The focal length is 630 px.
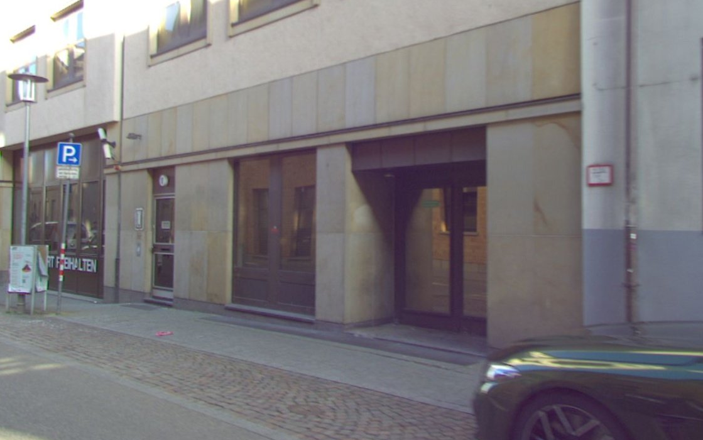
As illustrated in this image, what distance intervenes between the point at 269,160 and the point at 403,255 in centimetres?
276

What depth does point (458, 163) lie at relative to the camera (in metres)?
7.69

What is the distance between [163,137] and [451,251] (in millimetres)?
6764

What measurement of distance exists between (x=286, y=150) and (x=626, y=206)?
5364 millimetres

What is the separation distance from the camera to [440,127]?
7.74m

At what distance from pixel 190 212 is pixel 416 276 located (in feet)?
15.2

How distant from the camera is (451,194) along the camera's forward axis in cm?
900

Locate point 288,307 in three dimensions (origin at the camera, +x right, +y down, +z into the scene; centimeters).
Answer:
(-100, 134, 1007)

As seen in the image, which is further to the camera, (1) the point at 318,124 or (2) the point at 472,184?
(1) the point at 318,124

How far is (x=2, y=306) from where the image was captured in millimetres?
13977

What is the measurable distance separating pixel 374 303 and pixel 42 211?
12941 millimetres

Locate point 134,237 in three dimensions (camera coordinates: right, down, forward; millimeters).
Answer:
(-4674, 355, 13595)

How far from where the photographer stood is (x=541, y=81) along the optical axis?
6.80 metres

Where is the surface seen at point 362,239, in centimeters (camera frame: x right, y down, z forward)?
(17, 27, 926)

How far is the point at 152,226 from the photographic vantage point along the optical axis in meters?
13.2

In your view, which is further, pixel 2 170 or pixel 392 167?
pixel 2 170

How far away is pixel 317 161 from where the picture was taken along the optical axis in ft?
33.4

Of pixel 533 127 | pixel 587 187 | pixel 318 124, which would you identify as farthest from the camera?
pixel 318 124

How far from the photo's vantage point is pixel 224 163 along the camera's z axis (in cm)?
1118

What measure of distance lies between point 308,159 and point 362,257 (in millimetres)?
2027

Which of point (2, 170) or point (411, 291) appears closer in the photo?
point (411, 291)

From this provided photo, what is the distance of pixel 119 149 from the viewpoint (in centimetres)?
1429

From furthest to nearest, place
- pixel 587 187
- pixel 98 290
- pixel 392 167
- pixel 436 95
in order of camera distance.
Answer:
pixel 98 290 > pixel 392 167 > pixel 436 95 > pixel 587 187
